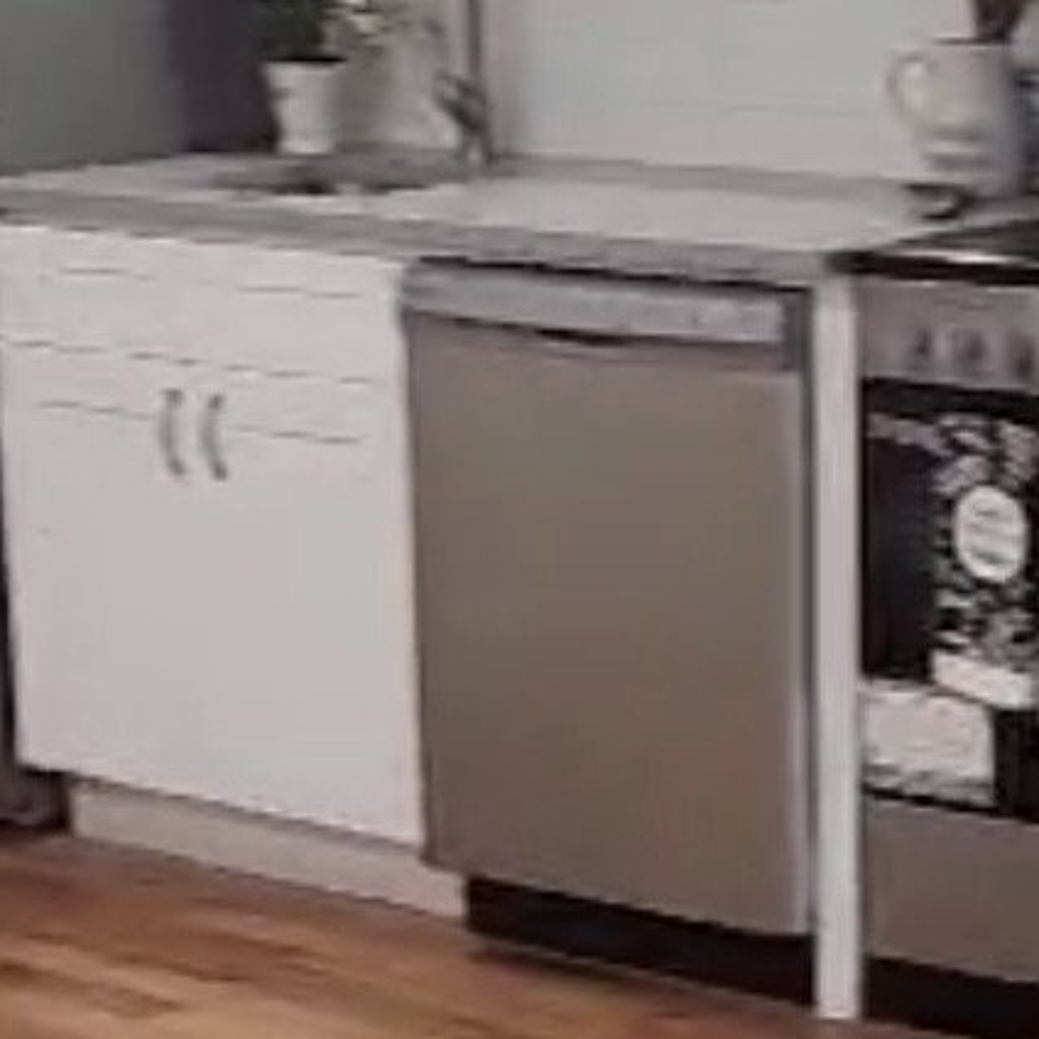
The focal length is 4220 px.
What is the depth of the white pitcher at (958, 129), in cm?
526.2
